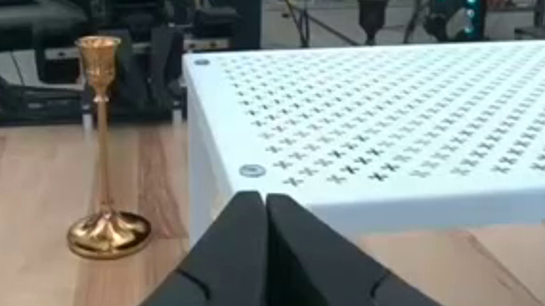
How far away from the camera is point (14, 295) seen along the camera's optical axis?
41.5cm

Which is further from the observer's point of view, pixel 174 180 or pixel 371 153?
pixel 174 180

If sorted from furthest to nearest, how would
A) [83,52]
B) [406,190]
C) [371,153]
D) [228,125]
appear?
1. [83,52]
2. [228,125]
3. [371,153]
4. [406,190]

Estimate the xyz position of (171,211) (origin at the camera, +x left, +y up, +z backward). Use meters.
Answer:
(0.088, -0.050, -0.537)

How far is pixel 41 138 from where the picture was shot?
68.4 cm

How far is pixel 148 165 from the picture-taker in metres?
0.62

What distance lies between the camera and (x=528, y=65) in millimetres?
394

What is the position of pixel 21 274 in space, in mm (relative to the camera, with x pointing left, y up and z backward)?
(180, -87, -437)

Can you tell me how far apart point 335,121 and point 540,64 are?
179 mm

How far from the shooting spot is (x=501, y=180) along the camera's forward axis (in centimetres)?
23.2

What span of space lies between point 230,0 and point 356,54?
88.7 cm

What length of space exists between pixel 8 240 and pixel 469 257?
355 millimetres

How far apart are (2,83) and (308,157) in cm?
57.5

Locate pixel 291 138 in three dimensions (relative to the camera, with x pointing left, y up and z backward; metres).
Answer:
(-0.007, 0.006, -0.267)

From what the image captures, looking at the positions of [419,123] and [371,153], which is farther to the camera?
[419,123]

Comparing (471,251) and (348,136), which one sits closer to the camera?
(348,136)

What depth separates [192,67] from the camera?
37.9 cm

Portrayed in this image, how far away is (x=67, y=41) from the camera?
1.09 meters

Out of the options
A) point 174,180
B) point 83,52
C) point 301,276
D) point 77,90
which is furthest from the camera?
point 77,90

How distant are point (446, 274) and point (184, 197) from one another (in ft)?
0.75

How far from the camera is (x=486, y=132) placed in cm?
28.0

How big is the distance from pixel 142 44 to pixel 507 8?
15.397ft

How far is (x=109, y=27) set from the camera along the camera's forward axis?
57.1cm
